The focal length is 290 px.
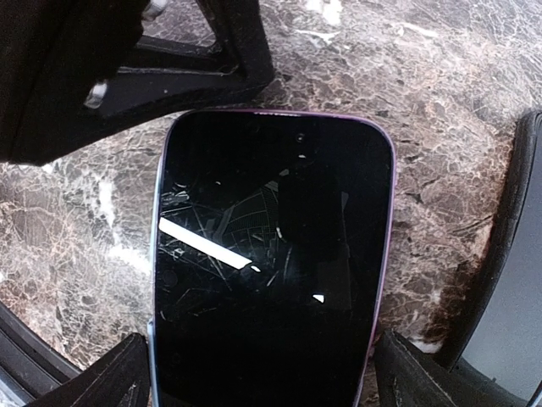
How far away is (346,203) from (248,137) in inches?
1.52

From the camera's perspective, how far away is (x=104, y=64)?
42mm

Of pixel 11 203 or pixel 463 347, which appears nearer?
pixel 463 347

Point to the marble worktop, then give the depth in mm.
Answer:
(77, 220), 107 mm

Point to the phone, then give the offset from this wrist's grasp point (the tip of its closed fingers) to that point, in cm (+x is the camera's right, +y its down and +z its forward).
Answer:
[271,246], offset (0.2, -3.8, -0.1)

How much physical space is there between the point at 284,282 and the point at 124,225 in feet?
0.215

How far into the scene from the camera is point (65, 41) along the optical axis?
0.104 feet

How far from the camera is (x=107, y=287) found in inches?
4.11

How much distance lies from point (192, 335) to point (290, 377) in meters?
0.038

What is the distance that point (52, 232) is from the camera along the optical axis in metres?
0.108

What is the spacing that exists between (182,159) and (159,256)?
0.034m

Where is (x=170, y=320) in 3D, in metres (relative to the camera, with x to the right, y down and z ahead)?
(-0.033, 0.041, 0.094)

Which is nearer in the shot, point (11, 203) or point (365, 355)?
point (365, 355)

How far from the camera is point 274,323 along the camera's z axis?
9.2 cm

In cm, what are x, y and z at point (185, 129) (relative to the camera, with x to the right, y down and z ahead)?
(-2.7, -2.6, 9.5)

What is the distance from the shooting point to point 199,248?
3.72 inches

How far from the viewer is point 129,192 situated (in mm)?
106

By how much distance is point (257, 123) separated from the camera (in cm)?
9.4
